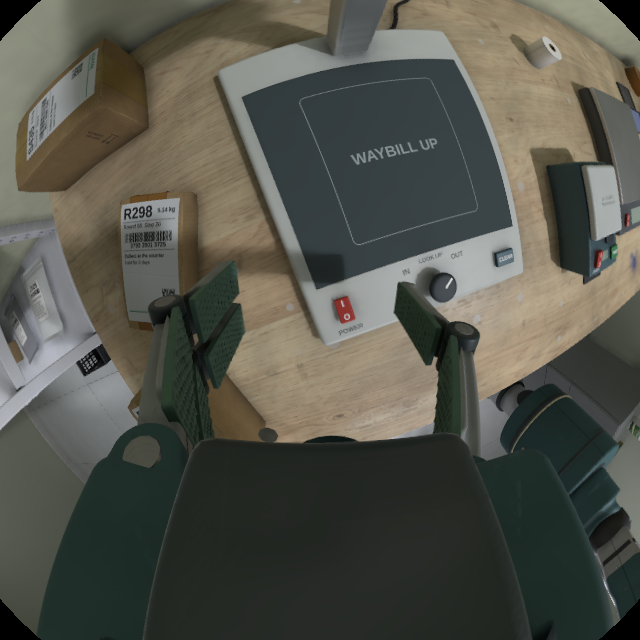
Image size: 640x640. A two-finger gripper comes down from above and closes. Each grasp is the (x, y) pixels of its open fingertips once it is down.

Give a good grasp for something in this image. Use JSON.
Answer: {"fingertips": [[328, 316], [360, 300]]}

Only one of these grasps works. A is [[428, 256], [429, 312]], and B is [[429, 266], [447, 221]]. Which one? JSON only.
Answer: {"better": "A", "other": "finger_hits_object"}

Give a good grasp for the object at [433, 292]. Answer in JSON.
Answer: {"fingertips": [[426, 306], [447, 262]]}

